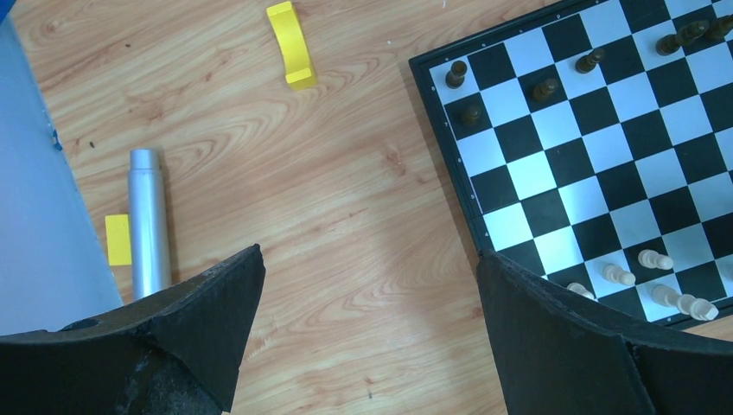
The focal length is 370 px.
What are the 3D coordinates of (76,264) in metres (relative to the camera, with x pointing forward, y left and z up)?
(0.394, 0.316, -0.058)

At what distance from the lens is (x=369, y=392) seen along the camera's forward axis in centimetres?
37.6

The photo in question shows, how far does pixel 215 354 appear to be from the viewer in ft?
0.34

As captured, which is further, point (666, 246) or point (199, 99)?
point (199, 99)

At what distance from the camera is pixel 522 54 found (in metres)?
0.34

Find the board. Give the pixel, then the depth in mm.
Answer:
(596, 156), 334 mm

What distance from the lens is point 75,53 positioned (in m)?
0.39

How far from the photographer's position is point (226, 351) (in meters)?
0.11

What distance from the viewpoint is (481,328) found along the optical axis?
0.37 m

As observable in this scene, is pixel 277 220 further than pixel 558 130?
Yes

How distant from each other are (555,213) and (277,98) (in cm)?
29.0

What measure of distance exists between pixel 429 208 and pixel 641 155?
0.20m

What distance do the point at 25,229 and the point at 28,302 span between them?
0.239ft

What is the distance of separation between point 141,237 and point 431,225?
0.923 ft

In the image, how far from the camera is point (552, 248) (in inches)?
13.37

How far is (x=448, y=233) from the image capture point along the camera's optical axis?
367 millimetres

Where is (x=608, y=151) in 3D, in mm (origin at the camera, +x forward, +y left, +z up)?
(334, -211, 53)

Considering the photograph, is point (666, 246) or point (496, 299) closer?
point (496, 299)
